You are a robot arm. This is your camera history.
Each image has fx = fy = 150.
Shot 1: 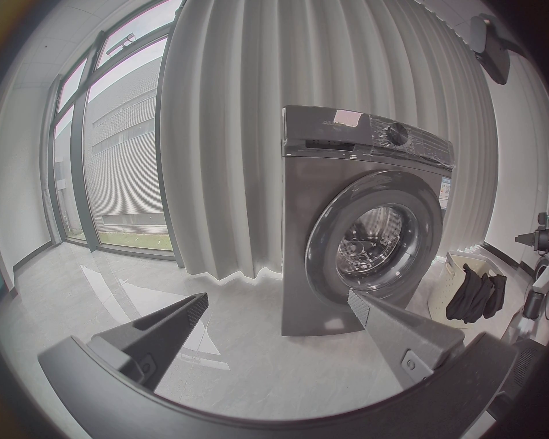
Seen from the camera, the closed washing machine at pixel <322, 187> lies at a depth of 350 mm.
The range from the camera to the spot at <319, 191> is 354 mm.
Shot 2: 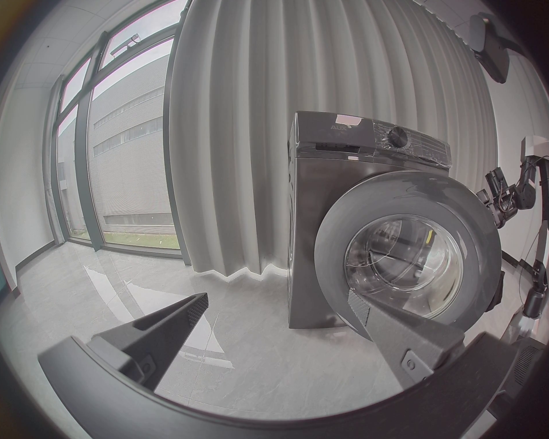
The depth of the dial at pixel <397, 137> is 312 mm.
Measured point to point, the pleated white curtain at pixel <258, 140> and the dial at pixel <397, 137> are 618 mm apart.
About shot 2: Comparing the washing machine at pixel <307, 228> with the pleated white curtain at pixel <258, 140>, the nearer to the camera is the washing machine.
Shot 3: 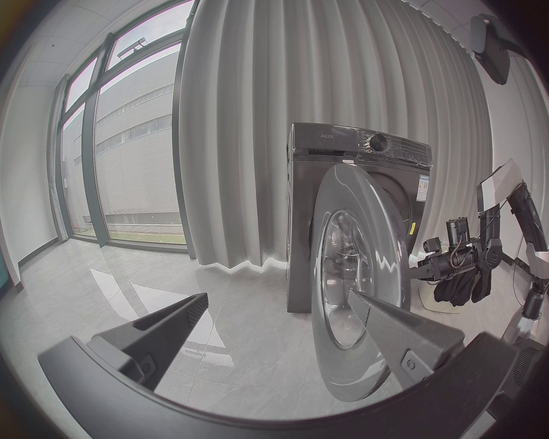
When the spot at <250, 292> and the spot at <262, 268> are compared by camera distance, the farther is the spot at <262, 268>.
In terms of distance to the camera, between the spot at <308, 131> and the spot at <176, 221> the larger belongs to the spot at <176, 221>.
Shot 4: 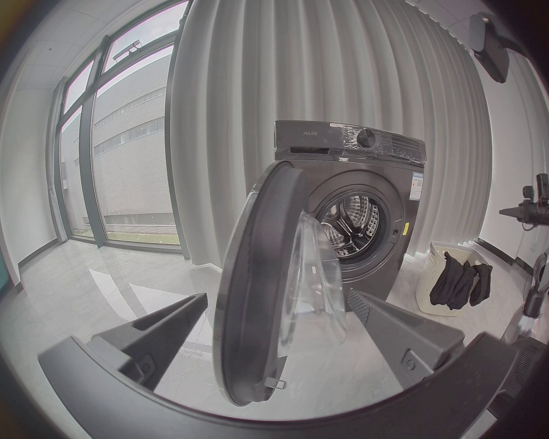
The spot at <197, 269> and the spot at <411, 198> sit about 1350 mm from each other.
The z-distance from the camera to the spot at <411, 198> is 453 mm.
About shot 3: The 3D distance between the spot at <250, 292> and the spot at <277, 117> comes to 1051 mm.
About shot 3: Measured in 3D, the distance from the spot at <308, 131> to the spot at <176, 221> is 1348 mm.
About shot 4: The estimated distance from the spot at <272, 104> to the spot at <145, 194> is 1366 mm.
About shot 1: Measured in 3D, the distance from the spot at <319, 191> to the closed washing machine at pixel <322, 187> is 13 mm.
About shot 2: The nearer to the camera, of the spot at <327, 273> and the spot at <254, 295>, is the spot at <327, 273>.
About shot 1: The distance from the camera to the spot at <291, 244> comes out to 405 mm.
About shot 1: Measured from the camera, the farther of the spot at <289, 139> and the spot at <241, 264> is the spot at <241, 264>.
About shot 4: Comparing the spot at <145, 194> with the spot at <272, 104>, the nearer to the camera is the spot at <272, 104>.
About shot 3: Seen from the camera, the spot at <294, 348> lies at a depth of 514 mm.
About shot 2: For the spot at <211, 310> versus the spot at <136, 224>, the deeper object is the spot at <136, 224>.
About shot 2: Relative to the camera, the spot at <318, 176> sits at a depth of 378 mm.
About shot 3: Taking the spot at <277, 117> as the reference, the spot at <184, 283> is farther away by 119 mm.
